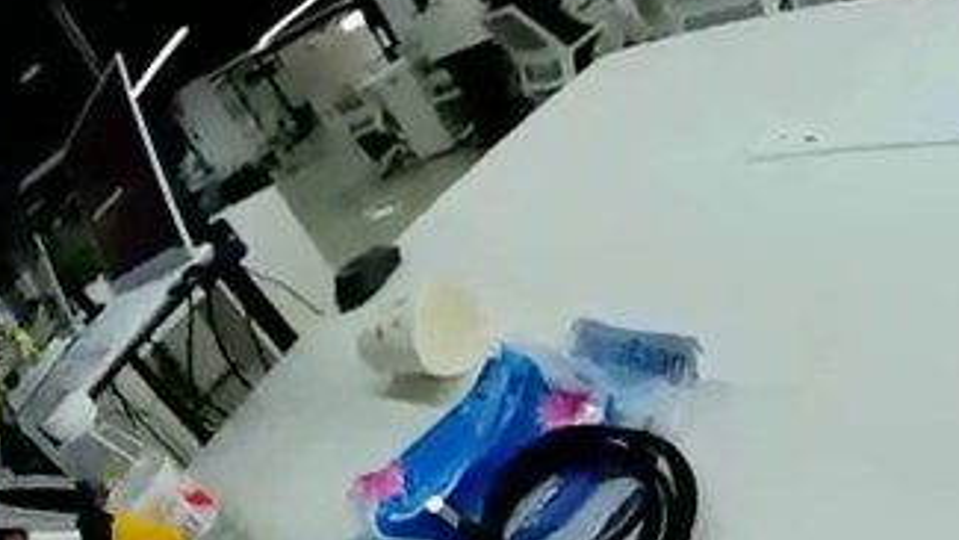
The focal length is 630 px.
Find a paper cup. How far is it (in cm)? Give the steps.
Position in the image: (429, 331)
Endpoints: (361, 330), (485, 330)
Apparent size = 485 − 361 = 124 px
True size ≈ 9.4 cm
Depth = focal length × true size / apparent size = 630 × 9.4 / 124 = 47.8 cm
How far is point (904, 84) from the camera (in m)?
0.50
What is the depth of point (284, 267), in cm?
205.4
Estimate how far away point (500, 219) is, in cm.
66.5
